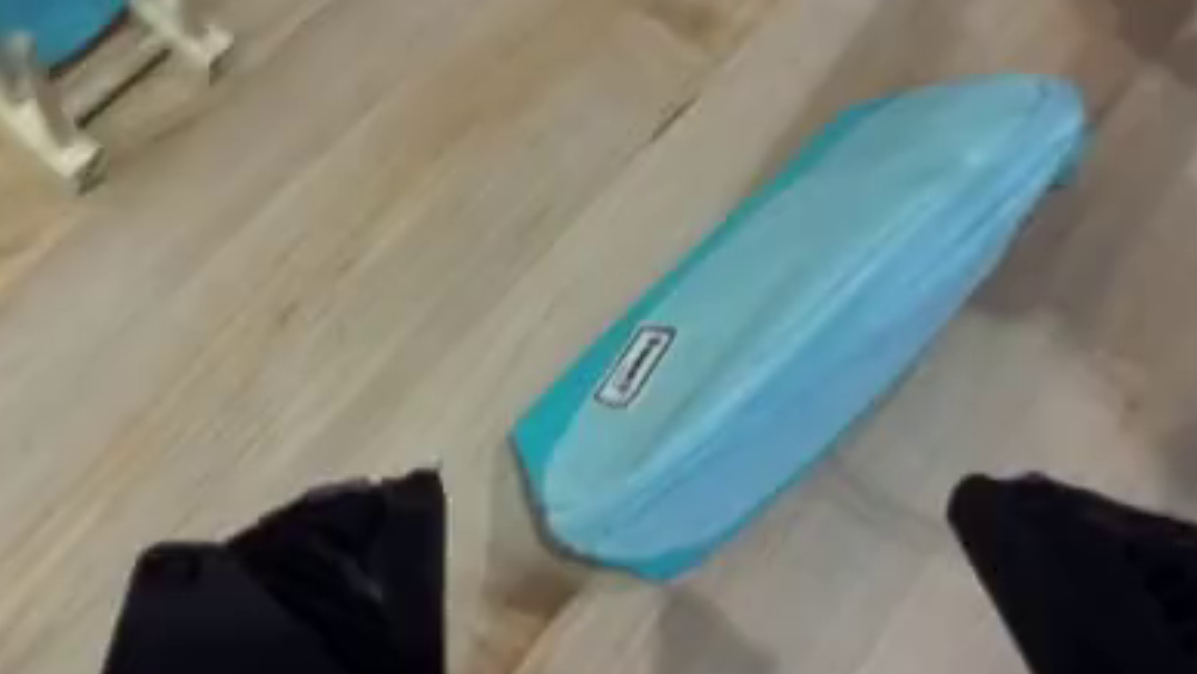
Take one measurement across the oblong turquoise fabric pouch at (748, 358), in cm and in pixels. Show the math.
Physical size ≈ 24.1 cm
Edges: (516, 577), (1048, 78)
Size in the image = √((1048 − 516)² + (577 − 78)²) = 729 px
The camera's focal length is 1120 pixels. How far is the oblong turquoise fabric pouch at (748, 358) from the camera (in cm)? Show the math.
Distance = focal length × physical size ÷ size in the image = 1120 × 24.1 ÷ 729 = 37.0 cm
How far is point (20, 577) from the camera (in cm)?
37.6
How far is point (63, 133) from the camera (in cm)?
40.2
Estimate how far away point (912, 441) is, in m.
0.421
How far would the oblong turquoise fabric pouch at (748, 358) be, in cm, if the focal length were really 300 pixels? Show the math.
Distance = focal length × physical size ÷ size in the image = 300 × 24.1 ÷ 729 = 9.9 cm
